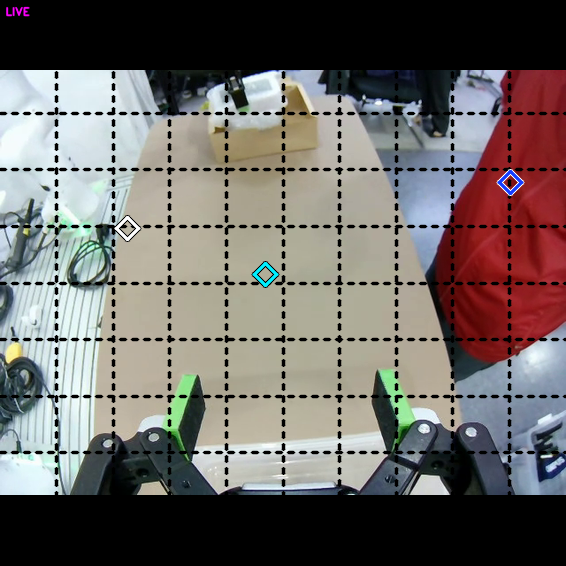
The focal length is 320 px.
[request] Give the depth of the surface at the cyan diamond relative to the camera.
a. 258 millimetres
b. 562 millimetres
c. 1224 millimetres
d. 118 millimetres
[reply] b. 562 millimetres
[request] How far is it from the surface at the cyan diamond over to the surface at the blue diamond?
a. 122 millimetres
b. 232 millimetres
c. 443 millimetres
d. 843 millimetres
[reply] c. 443 millimetres
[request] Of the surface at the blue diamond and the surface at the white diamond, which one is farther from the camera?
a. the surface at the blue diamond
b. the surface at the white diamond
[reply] b. the surface at the white diamond
